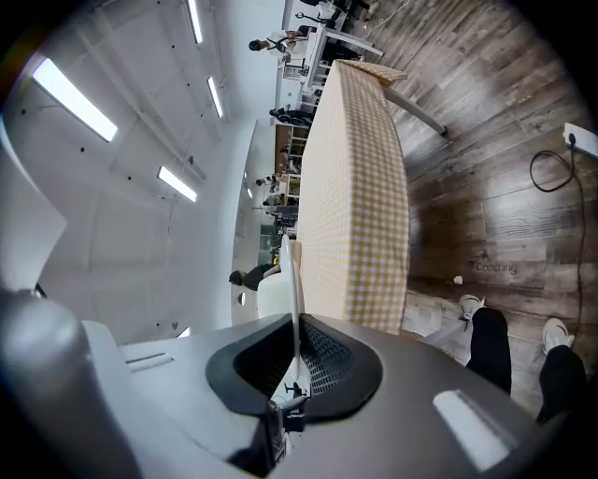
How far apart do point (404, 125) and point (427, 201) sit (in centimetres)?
70.5

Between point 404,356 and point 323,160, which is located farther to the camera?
point 323,160

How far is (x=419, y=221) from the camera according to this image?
0.80 metres

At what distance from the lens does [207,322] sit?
3.22 m

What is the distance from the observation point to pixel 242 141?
3688mm

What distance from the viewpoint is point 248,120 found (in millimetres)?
3677

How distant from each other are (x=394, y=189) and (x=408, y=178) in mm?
900

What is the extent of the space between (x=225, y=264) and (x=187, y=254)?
3.773 feet

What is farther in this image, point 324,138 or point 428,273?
point 428,273

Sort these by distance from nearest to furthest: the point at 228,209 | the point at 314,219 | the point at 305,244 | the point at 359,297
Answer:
the point at 359,297
the point at 314,219
the point at 305,244
the point at 228,209

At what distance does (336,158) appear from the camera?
1.194 feet

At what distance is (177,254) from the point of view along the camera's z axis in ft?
9.08

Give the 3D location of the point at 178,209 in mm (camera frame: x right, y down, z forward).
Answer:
(-2899, -783, 2709)

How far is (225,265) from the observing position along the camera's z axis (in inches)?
136.38

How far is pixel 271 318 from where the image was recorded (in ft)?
0.31

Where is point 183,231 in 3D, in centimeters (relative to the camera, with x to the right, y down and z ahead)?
(-299.2, -26.6, 300.4)

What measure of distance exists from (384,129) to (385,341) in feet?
1.65
